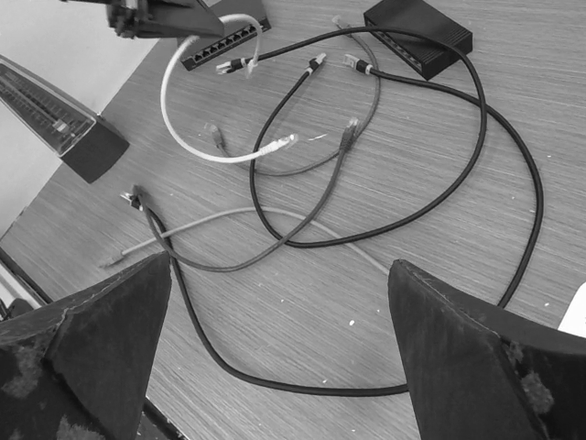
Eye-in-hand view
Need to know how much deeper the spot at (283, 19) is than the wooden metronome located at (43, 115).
0.096 m
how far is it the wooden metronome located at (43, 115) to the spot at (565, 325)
0.665 m
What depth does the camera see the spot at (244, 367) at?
0.419 m
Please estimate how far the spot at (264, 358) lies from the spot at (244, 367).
0.024 m
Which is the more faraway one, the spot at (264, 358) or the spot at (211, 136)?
the spot at (211, 136)
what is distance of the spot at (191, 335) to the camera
0.456 m
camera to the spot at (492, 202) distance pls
0.406 m
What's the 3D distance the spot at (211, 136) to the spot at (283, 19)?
0.235 m
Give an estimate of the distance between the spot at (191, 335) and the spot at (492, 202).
0.358 m
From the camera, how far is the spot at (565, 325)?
0.339 m
